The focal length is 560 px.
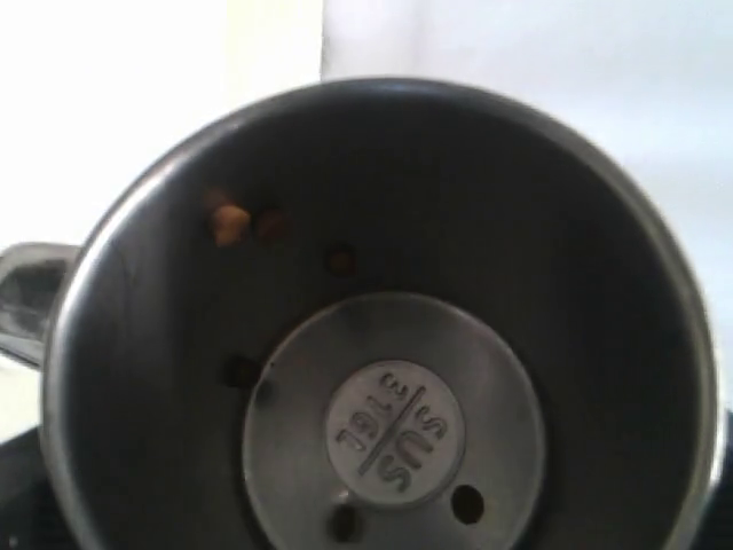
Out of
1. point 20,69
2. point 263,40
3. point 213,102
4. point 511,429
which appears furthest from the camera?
point 263,40

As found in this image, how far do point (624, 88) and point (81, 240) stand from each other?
1.456 ft

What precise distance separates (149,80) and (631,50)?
39.3 centimetres

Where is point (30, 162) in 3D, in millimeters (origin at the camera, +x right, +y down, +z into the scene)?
(-205, -56, 349)

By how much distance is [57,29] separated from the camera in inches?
14.18

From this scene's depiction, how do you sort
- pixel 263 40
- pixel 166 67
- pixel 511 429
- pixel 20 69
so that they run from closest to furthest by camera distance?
pixel 511 429 < pixel 20 69 < pixel 166 67 < pixel 263 40

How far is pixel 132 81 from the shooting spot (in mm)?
416

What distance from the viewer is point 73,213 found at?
0.378m

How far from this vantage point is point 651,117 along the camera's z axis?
0.478 meters

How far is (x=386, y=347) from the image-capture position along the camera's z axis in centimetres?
10.3

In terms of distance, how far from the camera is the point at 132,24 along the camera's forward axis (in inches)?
16.26

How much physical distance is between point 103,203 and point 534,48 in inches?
15.25

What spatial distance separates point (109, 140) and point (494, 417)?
0.382 m

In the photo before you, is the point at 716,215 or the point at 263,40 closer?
the point at 716,215

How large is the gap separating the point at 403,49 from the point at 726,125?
0.298 m

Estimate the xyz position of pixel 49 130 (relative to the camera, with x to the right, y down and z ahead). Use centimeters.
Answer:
(-19.9, -7.8, 36.0)

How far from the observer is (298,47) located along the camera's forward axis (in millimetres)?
616

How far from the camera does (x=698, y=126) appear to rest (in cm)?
46.5

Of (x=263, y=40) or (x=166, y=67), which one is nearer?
(x=166, y=67)

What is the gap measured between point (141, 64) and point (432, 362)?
400 millimetres

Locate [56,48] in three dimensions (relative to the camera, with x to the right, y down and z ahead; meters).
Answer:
(-0.195, -0.129, 0.360)

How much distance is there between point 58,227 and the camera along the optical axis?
36.8 cm

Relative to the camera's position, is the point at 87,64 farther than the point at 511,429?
Yes
